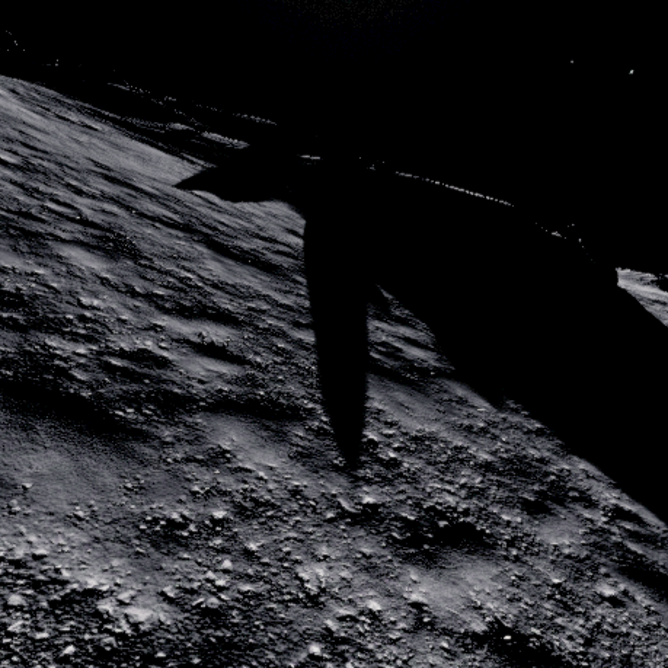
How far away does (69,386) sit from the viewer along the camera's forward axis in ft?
13.4

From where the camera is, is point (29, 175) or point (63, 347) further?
point (29, 175)

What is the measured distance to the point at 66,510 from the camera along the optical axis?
2.97m

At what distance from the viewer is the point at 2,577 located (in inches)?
97.9

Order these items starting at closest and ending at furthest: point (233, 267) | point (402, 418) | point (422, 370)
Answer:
point (402, 418), point (422, 370), point (233, 267)

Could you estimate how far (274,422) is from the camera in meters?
4.61

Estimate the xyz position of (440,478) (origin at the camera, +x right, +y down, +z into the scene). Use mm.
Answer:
(1117, 1511, 4696)

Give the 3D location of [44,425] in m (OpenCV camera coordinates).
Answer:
(-2.11, 0.69, 3.58)

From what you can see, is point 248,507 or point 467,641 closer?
point 467,641

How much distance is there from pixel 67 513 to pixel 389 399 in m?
3.86

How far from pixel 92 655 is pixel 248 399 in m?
2.73

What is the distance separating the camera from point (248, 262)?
30.7 feet

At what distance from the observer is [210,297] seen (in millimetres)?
6999

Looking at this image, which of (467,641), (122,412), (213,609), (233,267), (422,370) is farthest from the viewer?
(233,267)

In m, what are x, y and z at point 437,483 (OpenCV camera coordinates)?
(1.06, 1.53, 4.58)

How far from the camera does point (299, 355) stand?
6.25 meters

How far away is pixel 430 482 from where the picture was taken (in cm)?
456

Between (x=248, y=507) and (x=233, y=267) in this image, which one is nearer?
(x=248, y=507)

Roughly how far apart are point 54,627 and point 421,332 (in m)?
7.77

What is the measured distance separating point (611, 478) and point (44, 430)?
668cm

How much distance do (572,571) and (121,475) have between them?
12.9 feet

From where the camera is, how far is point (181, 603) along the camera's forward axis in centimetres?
263

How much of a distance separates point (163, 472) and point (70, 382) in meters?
1.30
